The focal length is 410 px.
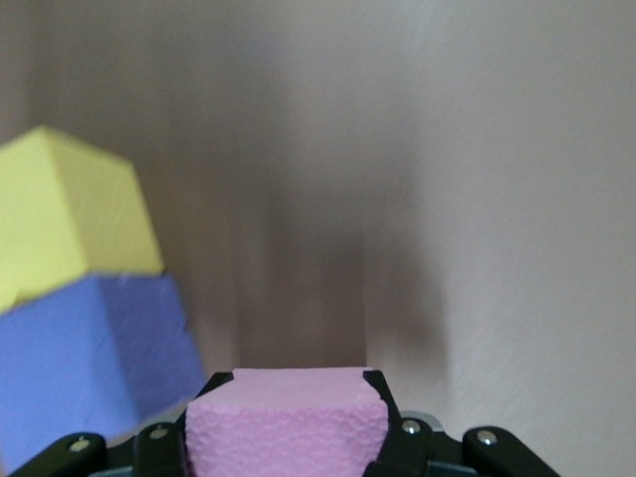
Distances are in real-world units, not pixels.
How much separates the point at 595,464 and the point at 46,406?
0.735ft

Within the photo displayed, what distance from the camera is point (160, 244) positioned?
0.212 m

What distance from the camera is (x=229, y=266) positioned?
0.205 meters

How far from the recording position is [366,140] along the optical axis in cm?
20.2

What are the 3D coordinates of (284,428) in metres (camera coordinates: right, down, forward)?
(-0.009, 0.051, 0.108)

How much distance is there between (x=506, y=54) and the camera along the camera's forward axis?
196 millimetres

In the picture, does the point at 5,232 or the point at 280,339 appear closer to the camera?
the point at 5,232

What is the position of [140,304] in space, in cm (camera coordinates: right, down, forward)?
(-7.4, 2.8, 17.1)

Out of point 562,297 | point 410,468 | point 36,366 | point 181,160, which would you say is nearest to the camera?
point 410,468

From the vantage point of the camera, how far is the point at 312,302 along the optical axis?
0.198 metres

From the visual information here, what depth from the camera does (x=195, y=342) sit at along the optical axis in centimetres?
20.3

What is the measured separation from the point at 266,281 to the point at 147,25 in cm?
15.8

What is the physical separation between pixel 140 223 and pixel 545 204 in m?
0.194

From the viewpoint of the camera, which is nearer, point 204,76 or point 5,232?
point 5,232

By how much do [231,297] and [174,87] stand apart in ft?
0.386

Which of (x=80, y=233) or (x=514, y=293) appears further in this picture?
(x=514, y=293)

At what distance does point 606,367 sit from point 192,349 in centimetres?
18.9

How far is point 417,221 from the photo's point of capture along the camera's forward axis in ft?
0.638

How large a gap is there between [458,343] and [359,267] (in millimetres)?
57

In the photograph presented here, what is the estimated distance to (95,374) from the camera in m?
0.149

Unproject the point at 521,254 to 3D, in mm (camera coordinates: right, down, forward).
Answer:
(94, 8, 185)

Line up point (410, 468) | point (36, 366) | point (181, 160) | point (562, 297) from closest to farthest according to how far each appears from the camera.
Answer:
point (410, 468) → point (36, 366) → point (562, 297) → point (181, 160)

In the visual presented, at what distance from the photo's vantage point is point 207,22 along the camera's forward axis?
223 mm
